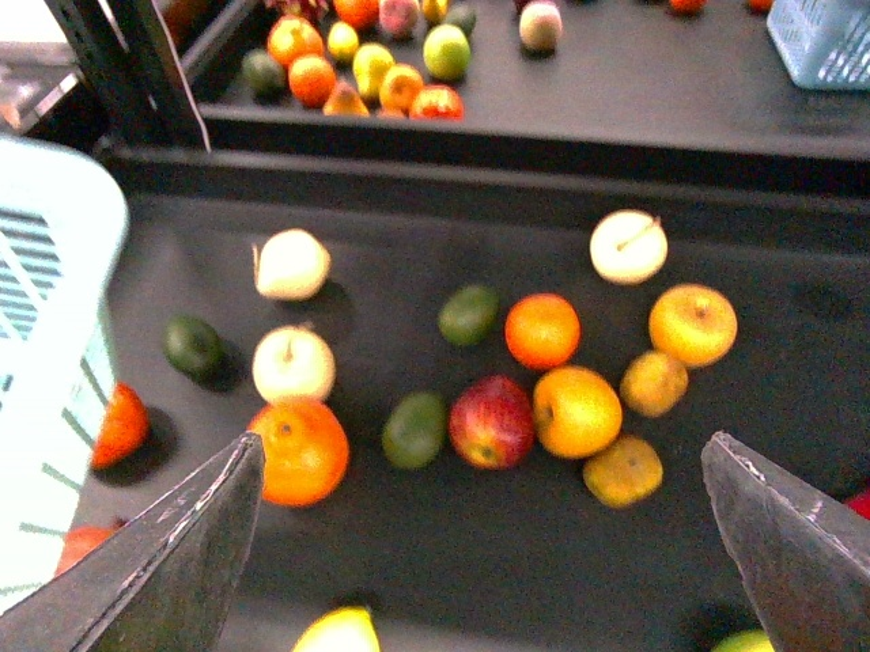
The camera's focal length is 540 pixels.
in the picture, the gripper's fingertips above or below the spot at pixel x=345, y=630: Above.
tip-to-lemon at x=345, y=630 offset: Left: 0.076 m, down: 0.332 m and forward: 0.164 m.
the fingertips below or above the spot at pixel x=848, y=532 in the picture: Above.
